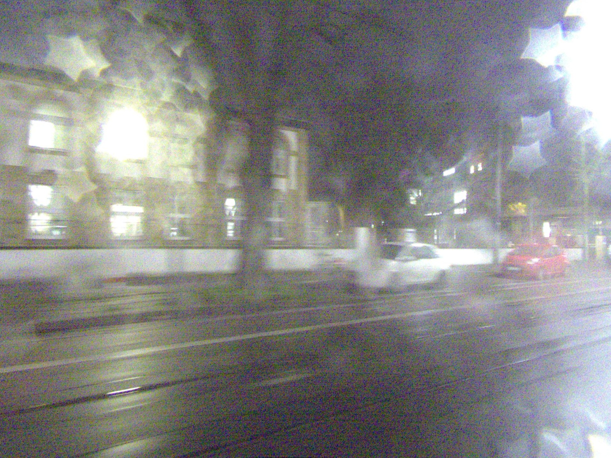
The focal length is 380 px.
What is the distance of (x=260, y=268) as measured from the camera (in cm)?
956

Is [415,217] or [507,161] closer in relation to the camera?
[415,217]

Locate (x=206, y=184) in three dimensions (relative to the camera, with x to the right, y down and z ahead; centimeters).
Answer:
(-511, -222, 1915)

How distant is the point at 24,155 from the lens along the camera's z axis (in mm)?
15091

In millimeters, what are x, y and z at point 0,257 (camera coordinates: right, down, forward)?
(-8294, 727, 9901)

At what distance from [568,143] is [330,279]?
54.8ft

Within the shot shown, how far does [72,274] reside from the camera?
35.6 ft

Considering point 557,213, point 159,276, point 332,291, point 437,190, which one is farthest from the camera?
point 557,213

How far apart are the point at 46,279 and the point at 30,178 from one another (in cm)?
704

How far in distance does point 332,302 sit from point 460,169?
25.6 metres

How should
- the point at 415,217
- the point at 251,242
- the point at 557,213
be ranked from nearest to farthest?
the point at 251,242 → the point at 415,217 → the point at 557,213

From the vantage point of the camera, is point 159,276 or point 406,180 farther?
point 406,180

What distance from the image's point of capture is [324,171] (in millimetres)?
38222

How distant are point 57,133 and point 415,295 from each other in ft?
62.4

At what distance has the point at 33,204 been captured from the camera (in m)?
15.7

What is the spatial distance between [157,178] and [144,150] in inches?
54.8

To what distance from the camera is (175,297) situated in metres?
8.33

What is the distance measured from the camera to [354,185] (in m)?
25.3

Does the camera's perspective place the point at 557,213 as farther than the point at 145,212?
Yes

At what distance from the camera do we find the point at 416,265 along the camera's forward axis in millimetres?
11907

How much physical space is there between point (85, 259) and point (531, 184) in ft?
210

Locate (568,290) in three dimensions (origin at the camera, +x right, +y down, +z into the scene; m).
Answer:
(7.82, 1.76, 11.53)

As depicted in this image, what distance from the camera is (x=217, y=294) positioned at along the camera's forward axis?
28.8 ft
